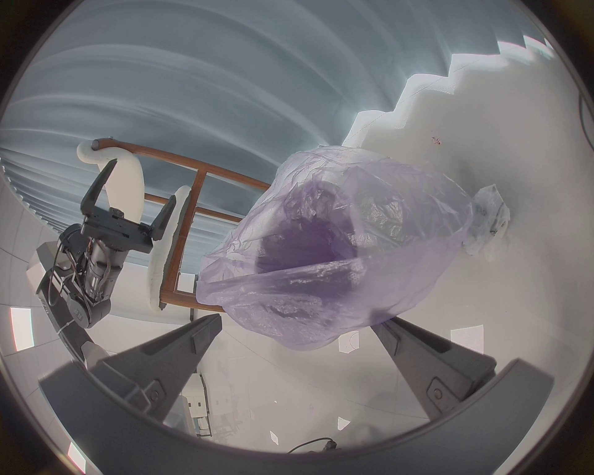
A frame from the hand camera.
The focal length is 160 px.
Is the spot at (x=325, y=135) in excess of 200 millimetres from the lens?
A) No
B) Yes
B)
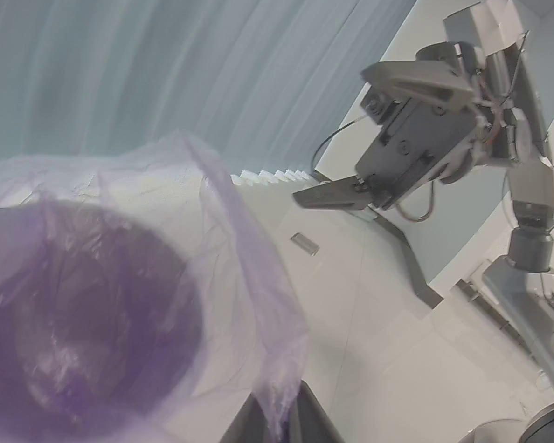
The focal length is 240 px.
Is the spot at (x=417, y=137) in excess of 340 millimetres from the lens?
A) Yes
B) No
B)
